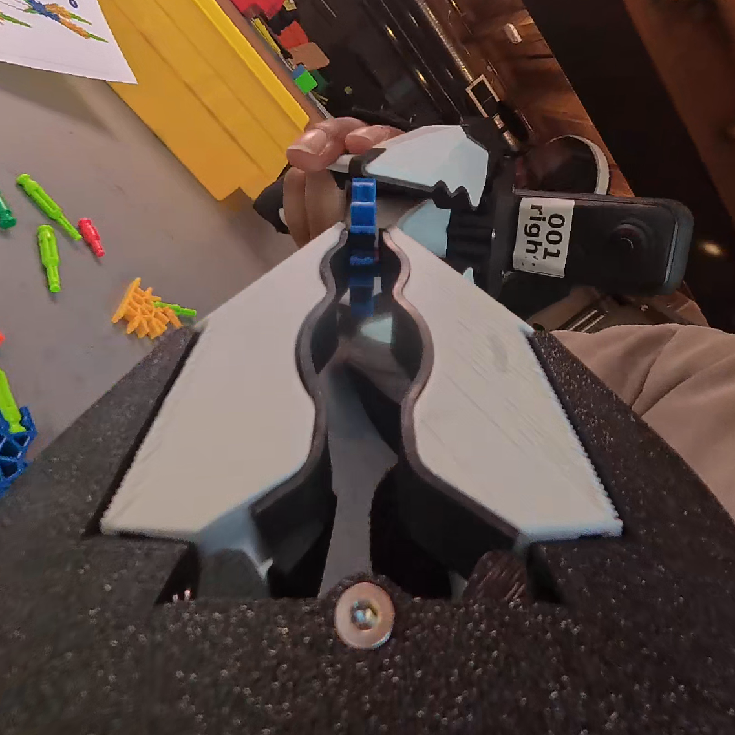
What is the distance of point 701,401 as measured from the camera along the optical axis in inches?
14.84

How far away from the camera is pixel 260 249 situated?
48.2cm

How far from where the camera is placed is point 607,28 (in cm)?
342.7

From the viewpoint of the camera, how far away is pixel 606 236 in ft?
0.779

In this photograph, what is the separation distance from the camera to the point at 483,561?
0.212 feet

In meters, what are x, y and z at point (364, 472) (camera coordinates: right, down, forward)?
(-0.001, 0.065, 0.369)

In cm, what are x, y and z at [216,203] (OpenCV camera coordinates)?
(-13.6, -15.4, 45.5)

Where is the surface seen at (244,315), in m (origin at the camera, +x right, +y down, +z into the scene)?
(-0.023, -0.011, 0.099)

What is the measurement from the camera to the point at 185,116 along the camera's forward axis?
41.3 centimetres

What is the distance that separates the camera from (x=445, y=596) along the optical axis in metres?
0.287

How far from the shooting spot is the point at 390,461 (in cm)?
42.6

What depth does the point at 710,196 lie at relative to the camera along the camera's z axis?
401.9 centimetres
